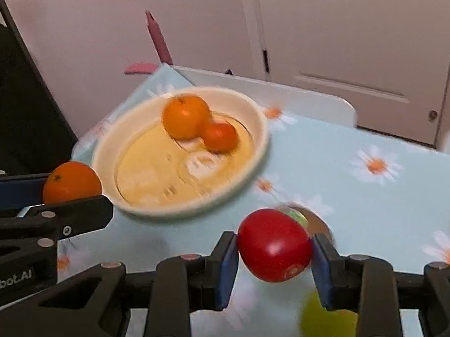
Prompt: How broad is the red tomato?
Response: 1.0 inches

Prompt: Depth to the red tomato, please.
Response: 5.1 inches

